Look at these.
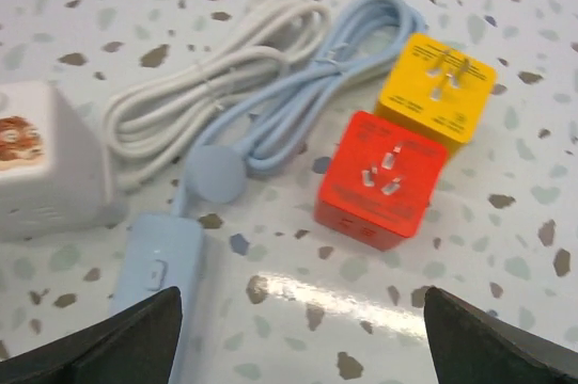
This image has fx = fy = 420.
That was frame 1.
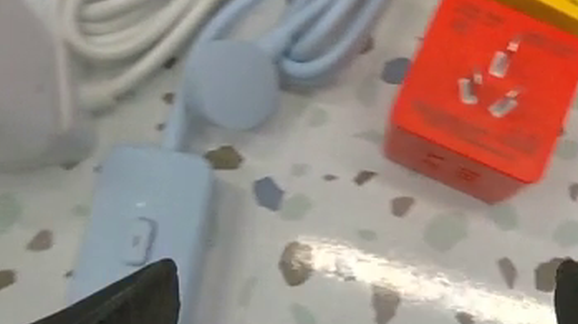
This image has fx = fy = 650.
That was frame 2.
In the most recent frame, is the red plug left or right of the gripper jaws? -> Right
